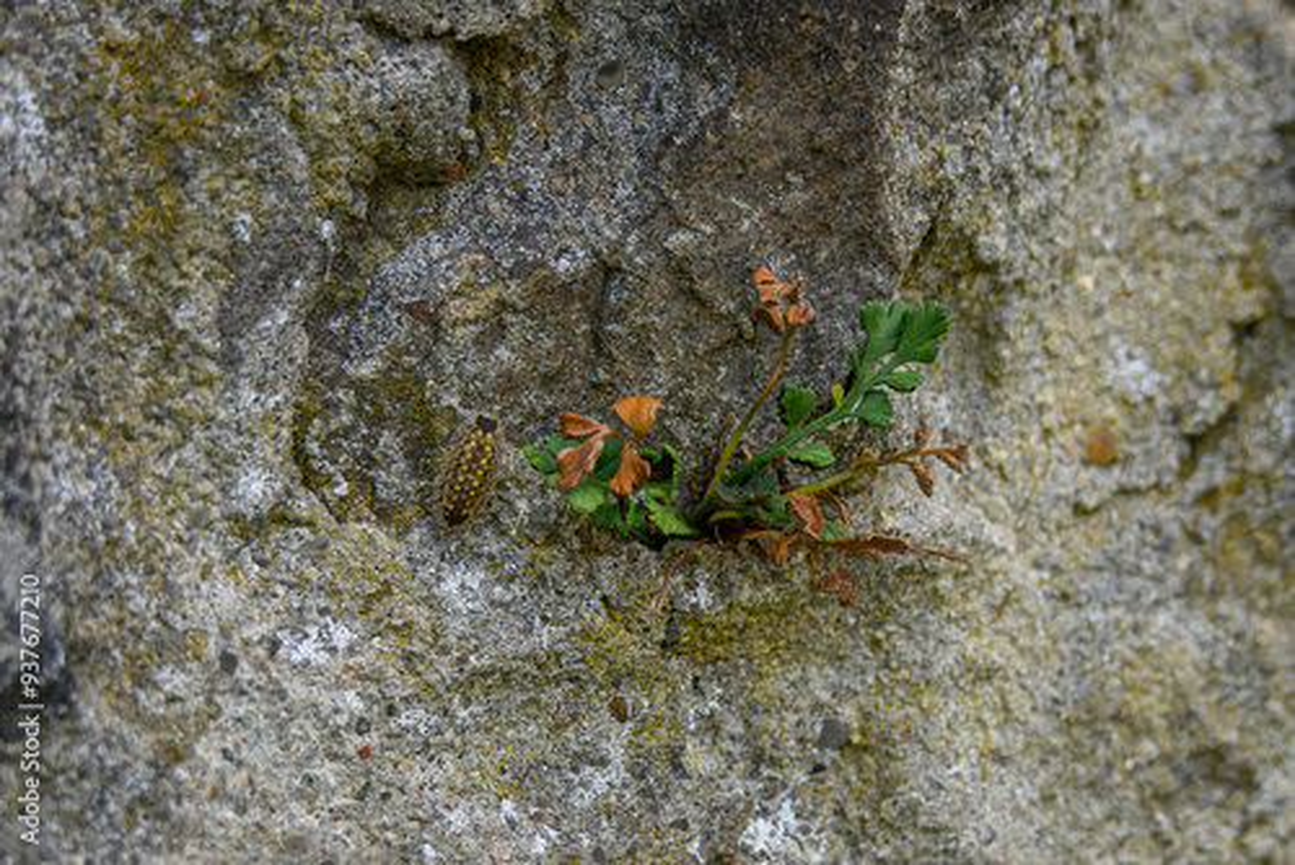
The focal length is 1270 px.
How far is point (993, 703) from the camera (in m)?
0.186
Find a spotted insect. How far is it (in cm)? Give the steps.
Pixel: (470, 472)
Edge pixels: (446, 529), (488, 415)
Size in pixels = sqrt((488 - 446)^2 + (529 - 415)^2) = 121 px
True size ≈ 1.6 cm
Distance = focal length * true size / size in pixels = 1270 * 1.6 / 121 = 16.8 cm
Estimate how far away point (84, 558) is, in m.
0.158
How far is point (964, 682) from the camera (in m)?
0.183
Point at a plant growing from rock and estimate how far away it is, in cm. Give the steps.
Pixel: (762, 480)
Edge pixels: (571, 506), (933, 361)
Size in pixels = sqrt((933 - 571)^2 + (506 - 361)^2) = 390 px
True size ≈ 5.0 cm
Distance = focal length * true size / size in pixels = 1270 * 5.0 / 390 = 16.3 cm
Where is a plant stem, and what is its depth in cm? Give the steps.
Pixel: (814, 426)
Edge pixels: (708, 495), (894, 366)
Size in pixels = sqrt((894 - 708)^2 + (495 - 366)^2) = 226 px
True size ≈ 2.9 cm
Distance = focal length * true size / size in pixels = 1270 * 2.9 / 226 = 16.3 cm
